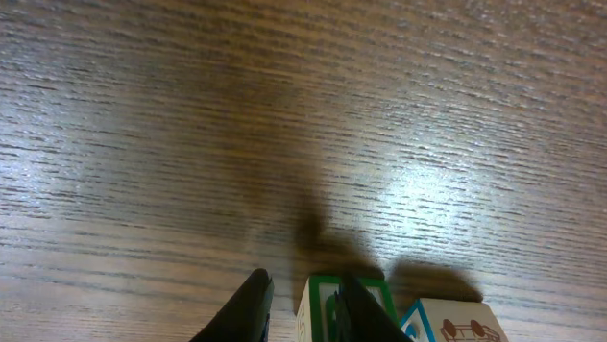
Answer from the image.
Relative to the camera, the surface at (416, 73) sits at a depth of 0.07 m.
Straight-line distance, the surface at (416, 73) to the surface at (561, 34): 0.03 m.
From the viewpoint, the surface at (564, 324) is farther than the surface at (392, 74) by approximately 0.07 m.
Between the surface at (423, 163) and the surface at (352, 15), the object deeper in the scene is the surface at (423, 163).
